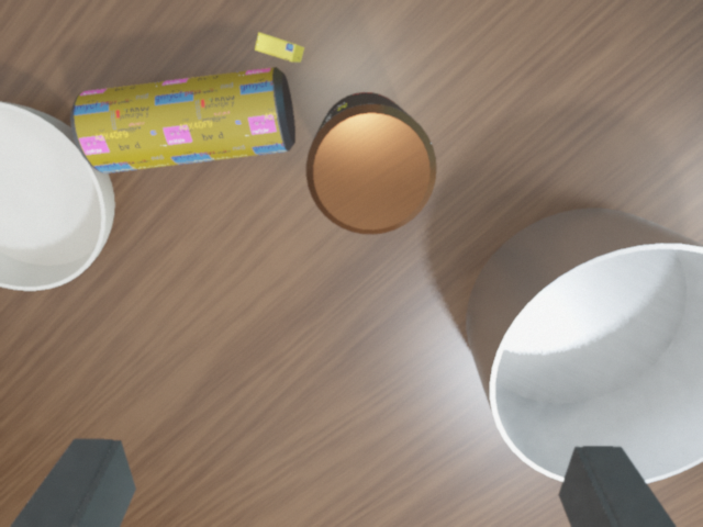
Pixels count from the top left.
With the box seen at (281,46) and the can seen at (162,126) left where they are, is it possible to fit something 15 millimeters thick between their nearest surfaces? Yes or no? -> No.
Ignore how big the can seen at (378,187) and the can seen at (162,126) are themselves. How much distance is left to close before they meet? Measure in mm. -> 15
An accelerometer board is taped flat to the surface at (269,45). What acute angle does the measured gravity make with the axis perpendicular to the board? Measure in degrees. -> 0
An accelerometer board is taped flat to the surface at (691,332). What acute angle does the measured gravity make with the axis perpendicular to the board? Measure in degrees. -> 86
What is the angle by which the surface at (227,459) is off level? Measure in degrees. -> 0
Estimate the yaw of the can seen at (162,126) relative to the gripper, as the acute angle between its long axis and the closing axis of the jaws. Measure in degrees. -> 8
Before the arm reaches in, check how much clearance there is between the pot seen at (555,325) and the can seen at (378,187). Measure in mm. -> 98
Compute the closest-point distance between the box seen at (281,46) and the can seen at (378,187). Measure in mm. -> 36
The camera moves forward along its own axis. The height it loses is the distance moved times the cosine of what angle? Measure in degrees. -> 22
